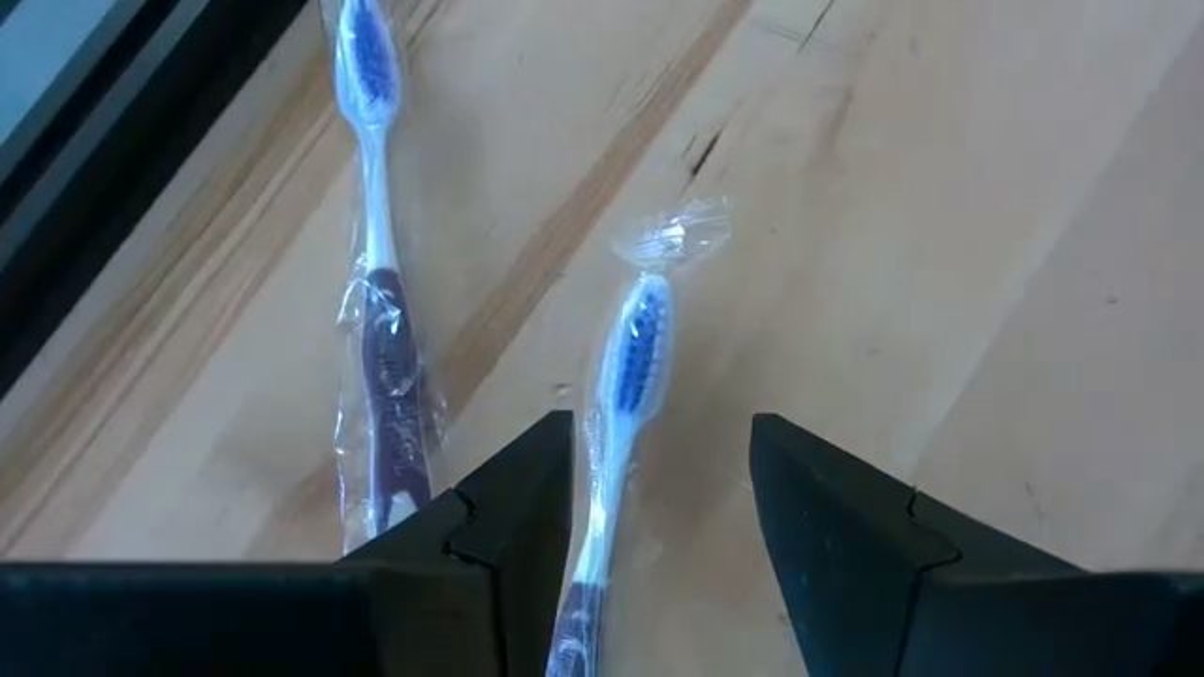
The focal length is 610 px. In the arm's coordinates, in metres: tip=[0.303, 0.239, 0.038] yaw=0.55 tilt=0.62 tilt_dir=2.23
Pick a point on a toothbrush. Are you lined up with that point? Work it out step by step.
Toothbrush: pixel (633, 375)
Going straight down, the gripper lands at: (662, 459)
Gap right in the picture ≈ -0.006 m
Gap up in the picture ≈ 0.014 m
Picture right, in the arm's axes = (cos(yaw), sin(yaw)) = (cos(0.55), sin(0.55)) = (0.853, 0.523)
Picture up, in the arm's axes = (-sin(yaw), cos(yaw)) = (-0.523, 0.853)
Move = gap right × picture right + gap up × picture up = -0.006 × (0.853, 0.523) + 0.014 × (-0.523, 0.853) = (-0.012, 0.009) m
Goal = tip + move = (0.303, 0.239) + (-0.012, 0.009) = (0.291, 0.248) m
Distance to move = √((-0.012)² + 0.009²) = 0.015 m
Lined up (within 0.02 m)? 0.015 < 0.02, so yes
